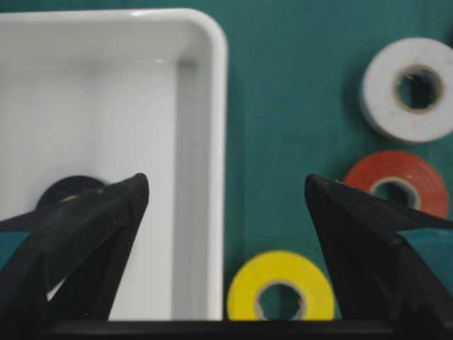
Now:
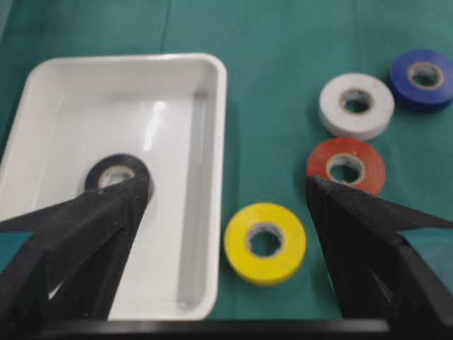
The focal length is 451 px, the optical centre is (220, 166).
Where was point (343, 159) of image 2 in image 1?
[391, 182]
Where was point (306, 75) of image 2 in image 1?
[344, 29]
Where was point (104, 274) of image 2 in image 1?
on the gripper
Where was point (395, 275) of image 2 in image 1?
on the gripper
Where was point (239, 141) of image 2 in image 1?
[245, 141]
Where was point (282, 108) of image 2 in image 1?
[306, 86]
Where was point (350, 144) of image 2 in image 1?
[404, 163]
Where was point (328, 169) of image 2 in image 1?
hidden
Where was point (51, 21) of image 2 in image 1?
out of view
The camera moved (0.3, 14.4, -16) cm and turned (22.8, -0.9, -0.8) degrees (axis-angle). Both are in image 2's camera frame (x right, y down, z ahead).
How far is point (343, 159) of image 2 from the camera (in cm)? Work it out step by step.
Match in image 1: (391, 182)
Lens distortion: small
Corrected for the turn = (391, 182) rotated by (-22.8, 0.9, 0.8) degrees = (416, 378)
Shift in y = 378 - 159 = 219 px
Pixels from centre = 378 - 166 = 212 px
Depth = (focal length * move down - pixels from centre * move ahead) / shift = (451 * 14.4 - 212 * (-16)) / 219 = (6494.4 - (-3392)) / 219 = 9886.4 / 219 = 45.1 cm
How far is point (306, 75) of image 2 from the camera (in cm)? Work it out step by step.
Match in image 1: (344, 29)
Lens distortion: small
Corrected for the turn = (344, 29) rotated by (-22.8, 0.9, 0.8) degrees = (348, 214)
Shift in y = 214 - 75 = 139 px
Pixels from centre = 214 - 166 = 48 px
Depth = (focal length * move down - pixels from centre * move ahead) / shift = (451 * 14.4 - 48 * (-16)) / 139 = (6494.4 - (-768)) / 139 = 7262.4 / 139 = 52.2 cm
